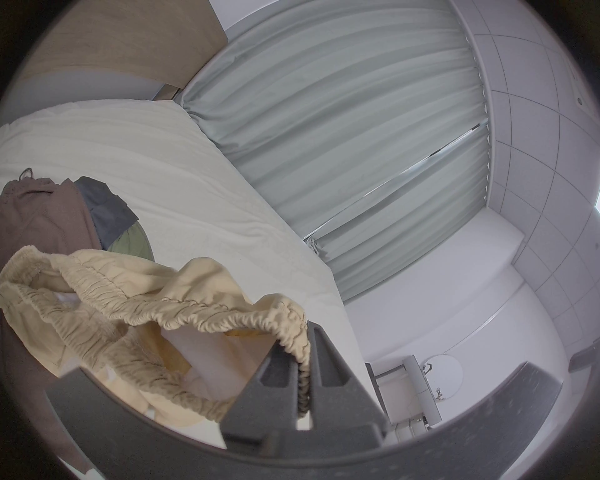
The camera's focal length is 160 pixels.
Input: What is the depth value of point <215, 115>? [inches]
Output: 29.8 inches or so.
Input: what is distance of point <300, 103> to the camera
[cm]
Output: 79.6 centimeters.
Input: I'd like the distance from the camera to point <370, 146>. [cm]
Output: Around 101.7 centimeters.
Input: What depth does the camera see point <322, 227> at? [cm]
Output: The camera is 142.1 centimeters from point <322, 227>.
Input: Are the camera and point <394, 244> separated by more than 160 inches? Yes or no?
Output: No.
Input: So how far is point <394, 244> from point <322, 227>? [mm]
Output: It's about 914 millimeters.
